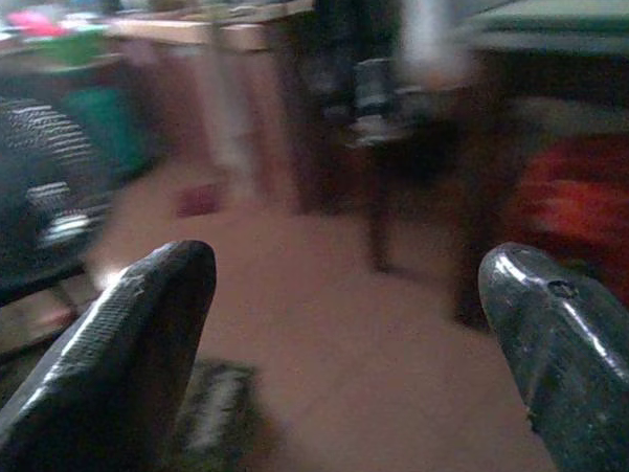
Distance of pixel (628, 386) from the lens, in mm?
56 mm from the camera.

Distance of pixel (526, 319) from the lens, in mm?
78 mm from the camera.

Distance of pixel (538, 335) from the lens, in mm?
75 mm from the camera.

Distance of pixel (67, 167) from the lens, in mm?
516 mm from the camera.

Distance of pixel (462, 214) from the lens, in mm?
922 mm from the camera.

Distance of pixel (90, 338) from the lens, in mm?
62 mm from the camera.

